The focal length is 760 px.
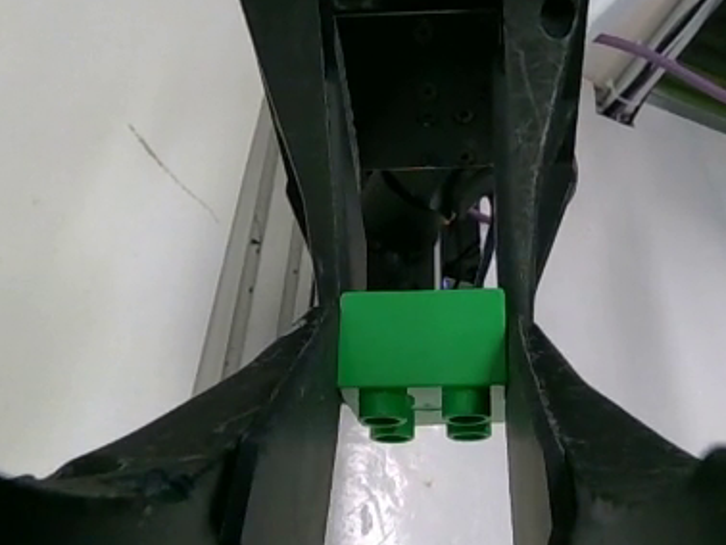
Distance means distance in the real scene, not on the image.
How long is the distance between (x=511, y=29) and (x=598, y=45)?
66.2cm

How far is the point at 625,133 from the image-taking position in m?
0.77

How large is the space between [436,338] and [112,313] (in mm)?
361

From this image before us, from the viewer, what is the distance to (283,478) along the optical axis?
0.321ft

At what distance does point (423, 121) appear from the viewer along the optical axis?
204 mm

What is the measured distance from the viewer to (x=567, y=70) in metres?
0.16

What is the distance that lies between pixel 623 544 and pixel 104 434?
415 millimetres

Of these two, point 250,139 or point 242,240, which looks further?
point 250,139

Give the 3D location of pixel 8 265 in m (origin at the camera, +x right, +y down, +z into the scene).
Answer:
(-0.204, -0.004, 0.462)

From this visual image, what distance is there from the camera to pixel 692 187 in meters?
0.76

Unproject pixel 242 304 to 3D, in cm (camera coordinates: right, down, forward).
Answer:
(-7.8, 2.1, 51.1)

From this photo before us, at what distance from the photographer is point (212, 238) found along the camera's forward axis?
524 mm

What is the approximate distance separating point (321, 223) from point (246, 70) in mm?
505

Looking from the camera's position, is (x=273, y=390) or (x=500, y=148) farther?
(x=500, y=148)

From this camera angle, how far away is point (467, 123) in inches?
7.99

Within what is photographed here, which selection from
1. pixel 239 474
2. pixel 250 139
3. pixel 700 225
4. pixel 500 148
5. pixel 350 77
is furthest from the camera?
pixel 700 225

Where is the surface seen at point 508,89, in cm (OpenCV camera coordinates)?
(3.0, -3.8, 15.4)

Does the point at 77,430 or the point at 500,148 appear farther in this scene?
the point at 77,430

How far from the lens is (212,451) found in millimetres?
82

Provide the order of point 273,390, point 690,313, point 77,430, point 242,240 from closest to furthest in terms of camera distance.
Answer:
point 273,390, point 77,430, point 242,240, point 690,313

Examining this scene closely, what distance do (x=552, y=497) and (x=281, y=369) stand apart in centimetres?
5.1

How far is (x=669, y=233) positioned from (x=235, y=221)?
1.362ft

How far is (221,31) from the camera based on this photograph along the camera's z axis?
0.65m
